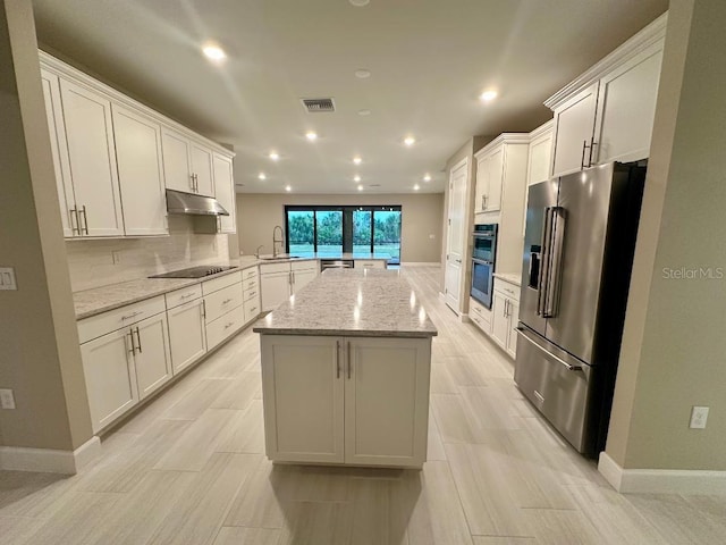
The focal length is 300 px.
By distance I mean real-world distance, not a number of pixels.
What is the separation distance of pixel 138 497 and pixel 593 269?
9.31ft

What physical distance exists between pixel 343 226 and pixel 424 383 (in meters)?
9.53

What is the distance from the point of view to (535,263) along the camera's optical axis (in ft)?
7.72

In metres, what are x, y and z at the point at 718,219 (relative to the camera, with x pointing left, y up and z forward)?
(-1.72, 0.25, 1.42)

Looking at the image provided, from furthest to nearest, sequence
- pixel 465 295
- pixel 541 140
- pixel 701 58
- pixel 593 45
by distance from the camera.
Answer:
pixel 465 295
pixel 541 140
pixel 593 45
pixel 701 58

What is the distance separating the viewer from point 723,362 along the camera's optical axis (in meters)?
1.53

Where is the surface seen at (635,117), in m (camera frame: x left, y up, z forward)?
(-1.68, 0.96, 1.82)

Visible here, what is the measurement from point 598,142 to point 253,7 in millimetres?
2460

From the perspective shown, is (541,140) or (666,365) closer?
(666,365)

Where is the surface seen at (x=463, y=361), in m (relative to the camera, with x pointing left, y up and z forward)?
(-1.12, -0.99, 3.28)

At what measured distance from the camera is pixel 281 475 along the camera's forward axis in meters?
1.73

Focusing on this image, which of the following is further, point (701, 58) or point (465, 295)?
point (465, 295)

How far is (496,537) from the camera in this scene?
1.37m

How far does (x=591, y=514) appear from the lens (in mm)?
1489

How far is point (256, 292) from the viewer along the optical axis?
457 centimetres

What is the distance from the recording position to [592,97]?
215 centimetres

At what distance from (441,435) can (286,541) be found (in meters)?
1.17

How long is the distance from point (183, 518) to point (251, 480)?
34cm

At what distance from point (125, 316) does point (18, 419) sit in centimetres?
74

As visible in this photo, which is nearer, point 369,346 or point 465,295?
point 369,346

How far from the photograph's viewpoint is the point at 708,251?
144cm

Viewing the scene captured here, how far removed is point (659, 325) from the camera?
1.50 meters

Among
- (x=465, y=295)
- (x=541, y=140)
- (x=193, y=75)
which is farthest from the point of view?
(x=465, y=295)
